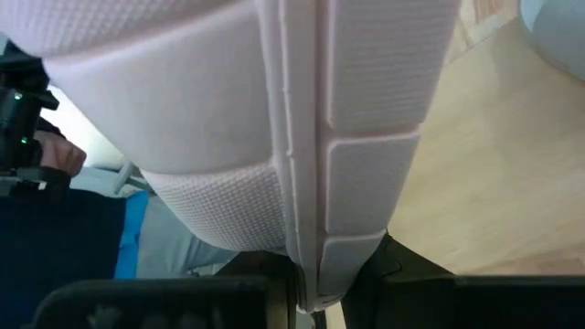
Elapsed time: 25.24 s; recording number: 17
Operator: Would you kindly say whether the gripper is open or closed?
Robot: Partly open, around a pale object.
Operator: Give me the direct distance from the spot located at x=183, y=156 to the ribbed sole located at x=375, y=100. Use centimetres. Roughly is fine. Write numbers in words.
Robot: Four centimetres
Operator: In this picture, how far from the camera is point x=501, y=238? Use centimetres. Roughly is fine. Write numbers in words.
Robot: Twenty-four centimetres
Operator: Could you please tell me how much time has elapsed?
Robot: The elapsed time is 25.24 s.
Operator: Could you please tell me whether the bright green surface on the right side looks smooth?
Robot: It looks smooth, but it's light tan, not green.
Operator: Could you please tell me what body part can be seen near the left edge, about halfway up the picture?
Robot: A person's hand.
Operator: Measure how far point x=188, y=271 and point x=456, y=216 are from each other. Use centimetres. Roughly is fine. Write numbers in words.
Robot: Fifty-three centimetres
